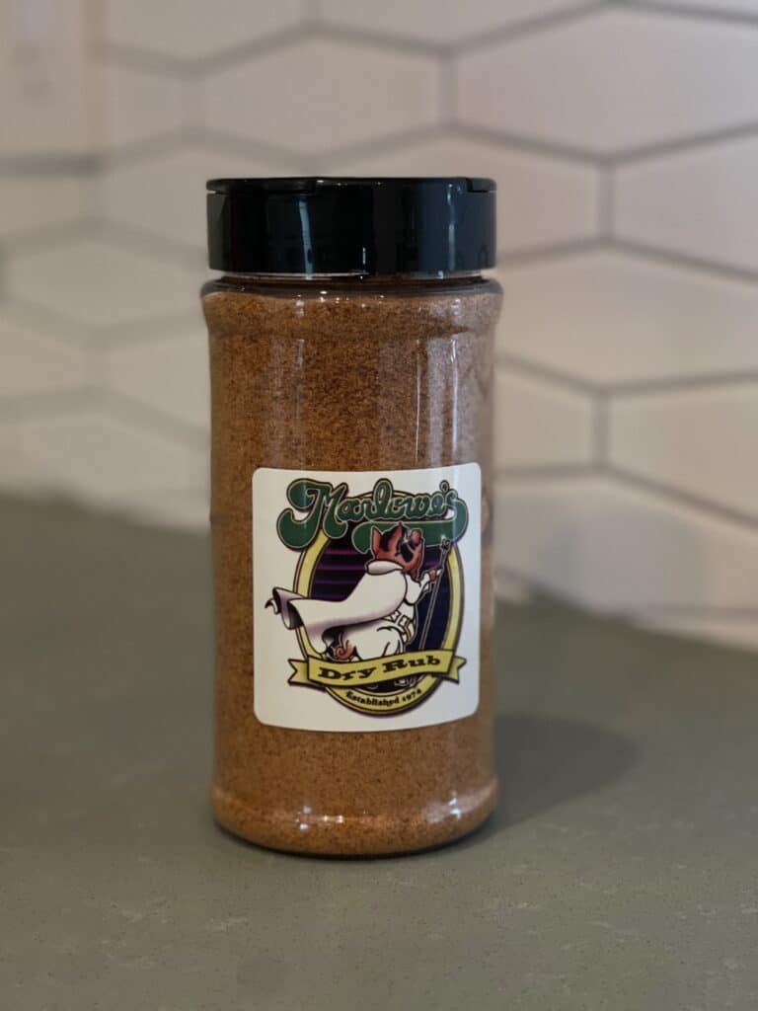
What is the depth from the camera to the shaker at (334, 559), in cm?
45.4
